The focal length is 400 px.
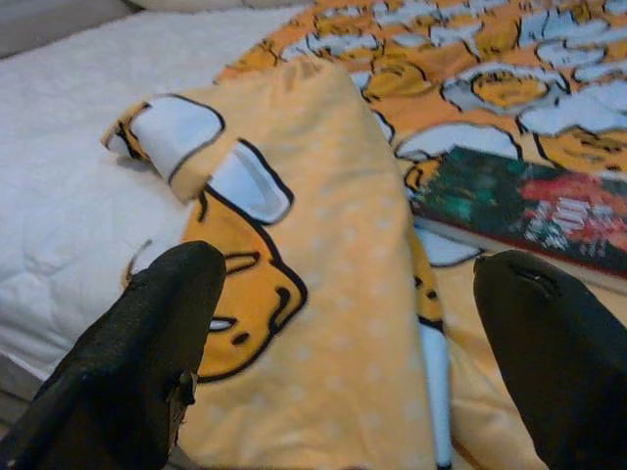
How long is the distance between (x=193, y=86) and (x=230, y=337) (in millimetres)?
636

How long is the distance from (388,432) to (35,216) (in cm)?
48.8

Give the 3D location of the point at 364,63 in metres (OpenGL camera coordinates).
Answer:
(0.088, 0.316, -0.724)

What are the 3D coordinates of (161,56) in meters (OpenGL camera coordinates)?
(-0.378, 0.434, -0.952)

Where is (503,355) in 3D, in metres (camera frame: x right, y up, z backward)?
(0.042, -0.027, -0.089)

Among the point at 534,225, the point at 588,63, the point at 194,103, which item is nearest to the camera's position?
the point at 534,225

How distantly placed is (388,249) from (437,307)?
0.054 meters

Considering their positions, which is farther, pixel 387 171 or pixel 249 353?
pixel 387 171

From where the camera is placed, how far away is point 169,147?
0.451 metres

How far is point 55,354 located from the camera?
1.395 ft

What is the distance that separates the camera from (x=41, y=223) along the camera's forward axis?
0.478 meters

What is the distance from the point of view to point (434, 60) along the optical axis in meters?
0.678

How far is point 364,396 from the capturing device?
0.243m

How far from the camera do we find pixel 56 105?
765 millimetres

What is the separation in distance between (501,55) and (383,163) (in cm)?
50.5

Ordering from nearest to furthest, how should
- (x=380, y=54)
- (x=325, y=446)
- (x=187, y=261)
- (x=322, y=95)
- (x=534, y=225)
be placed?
(x=187, y=261), (x=325, y=446), (x=534, y=225), (x=322, y=95), (x=380, y=54)

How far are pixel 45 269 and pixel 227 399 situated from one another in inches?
12.35

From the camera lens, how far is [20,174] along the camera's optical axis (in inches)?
22.30

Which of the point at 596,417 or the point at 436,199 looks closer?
the point at 596,417

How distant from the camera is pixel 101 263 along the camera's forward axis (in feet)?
1.376

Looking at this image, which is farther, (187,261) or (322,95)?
(322,95)

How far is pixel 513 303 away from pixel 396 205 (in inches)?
9.33

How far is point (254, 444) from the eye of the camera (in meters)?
0.248
